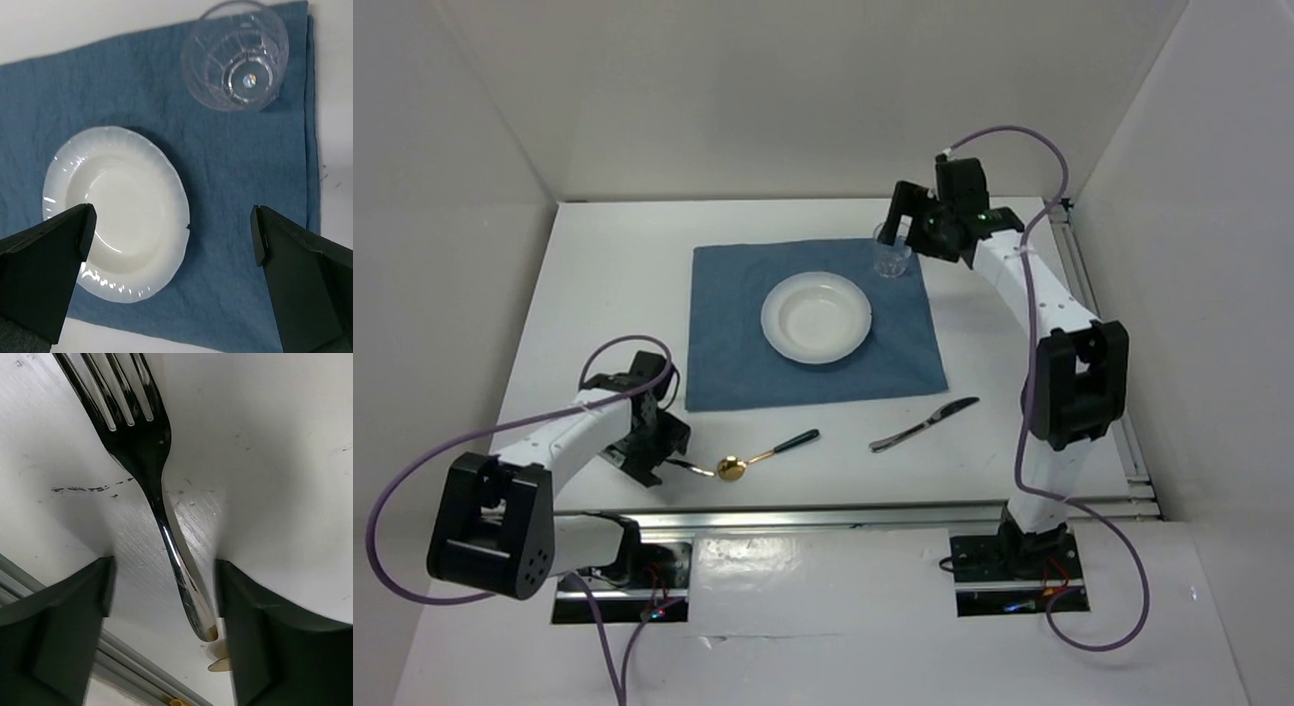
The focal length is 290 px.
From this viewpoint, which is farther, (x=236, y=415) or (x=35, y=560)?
(x=35, y=560)

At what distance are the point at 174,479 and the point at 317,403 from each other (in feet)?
0.190

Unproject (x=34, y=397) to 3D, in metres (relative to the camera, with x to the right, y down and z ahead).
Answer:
(-0.049, -0.045, 0.099)

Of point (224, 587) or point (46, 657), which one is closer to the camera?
point (46, 657)

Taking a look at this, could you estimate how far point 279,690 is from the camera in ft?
0.209

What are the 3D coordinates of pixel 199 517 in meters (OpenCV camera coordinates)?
(0.010, -0.005, 0.131)

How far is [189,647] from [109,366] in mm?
179

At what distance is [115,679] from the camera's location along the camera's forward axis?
0.236 m

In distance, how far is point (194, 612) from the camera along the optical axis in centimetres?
17.4

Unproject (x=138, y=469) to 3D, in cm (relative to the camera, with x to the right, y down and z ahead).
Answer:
(-1.5, -2.4, 11.4)

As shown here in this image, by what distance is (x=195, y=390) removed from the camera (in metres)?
0.097

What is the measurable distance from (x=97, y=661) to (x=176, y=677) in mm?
65

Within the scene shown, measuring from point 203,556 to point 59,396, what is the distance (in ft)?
0.306

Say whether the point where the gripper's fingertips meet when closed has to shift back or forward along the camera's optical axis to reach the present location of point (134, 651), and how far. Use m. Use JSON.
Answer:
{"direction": "forward", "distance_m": 0.061}

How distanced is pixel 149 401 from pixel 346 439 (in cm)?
7.4

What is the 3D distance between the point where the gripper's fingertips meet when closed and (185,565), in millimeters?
12

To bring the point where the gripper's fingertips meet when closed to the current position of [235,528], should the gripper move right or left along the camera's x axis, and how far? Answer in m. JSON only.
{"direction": "right", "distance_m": 0.035}

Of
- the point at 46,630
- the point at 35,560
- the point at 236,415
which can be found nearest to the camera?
the point at 46,630

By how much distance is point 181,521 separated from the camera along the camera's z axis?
0.434ft

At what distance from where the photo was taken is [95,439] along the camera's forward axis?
10.8cm

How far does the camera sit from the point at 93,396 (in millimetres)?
97

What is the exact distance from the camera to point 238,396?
3.87 inches

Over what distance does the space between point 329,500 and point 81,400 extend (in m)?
0.106

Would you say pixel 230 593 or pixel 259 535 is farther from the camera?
pixel 259 535

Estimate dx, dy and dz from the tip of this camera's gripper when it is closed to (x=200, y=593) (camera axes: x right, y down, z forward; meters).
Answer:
(0.021, 0.019, 0.016)

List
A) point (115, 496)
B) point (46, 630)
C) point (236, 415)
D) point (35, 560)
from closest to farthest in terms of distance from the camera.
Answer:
point (46, 630), point (236, 415), point (115, 496), point (35, 560)

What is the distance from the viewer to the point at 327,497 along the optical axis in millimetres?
123
